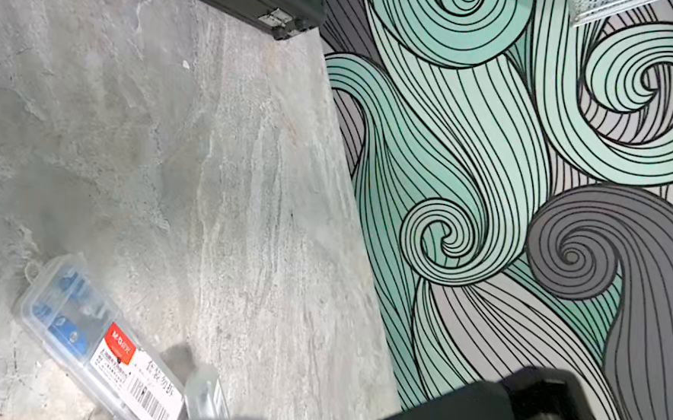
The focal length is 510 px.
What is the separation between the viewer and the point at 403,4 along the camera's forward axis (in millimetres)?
717

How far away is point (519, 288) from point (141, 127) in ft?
1.794

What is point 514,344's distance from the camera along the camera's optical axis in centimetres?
74.6

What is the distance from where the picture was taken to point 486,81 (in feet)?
2.296

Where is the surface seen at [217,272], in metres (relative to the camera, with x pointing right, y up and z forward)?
(-0.099, -0.047, 0.411)

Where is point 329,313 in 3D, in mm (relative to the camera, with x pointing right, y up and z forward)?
(-14, -105, 583)

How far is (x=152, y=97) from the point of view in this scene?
36.8 cm

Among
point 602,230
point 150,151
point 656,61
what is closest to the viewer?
point 150,151

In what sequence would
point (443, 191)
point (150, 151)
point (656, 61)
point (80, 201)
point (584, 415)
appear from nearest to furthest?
point (584, 415)
point (80, 201)
point (150, 151)
point (656, 61)
point (443, 191)

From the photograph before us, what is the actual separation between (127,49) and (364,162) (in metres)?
0.464

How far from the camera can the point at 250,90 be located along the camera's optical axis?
50.5 cm

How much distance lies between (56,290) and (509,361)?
24.89 inches

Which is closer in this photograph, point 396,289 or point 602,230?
point 602,230

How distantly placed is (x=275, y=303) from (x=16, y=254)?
0.872 feet

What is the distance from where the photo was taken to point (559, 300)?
71.8cm

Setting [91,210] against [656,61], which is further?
[656,61]

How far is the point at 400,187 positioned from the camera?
760 mm

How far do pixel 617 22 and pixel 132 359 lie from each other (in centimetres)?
62.5

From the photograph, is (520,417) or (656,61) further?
(656,61)

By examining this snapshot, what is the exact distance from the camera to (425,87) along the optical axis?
0.727m

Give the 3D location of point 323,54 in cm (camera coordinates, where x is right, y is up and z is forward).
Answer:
(-2.2, 19.7, 68.9)

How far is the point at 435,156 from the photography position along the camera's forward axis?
2.419ft

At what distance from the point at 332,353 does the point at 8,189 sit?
0.393 meters
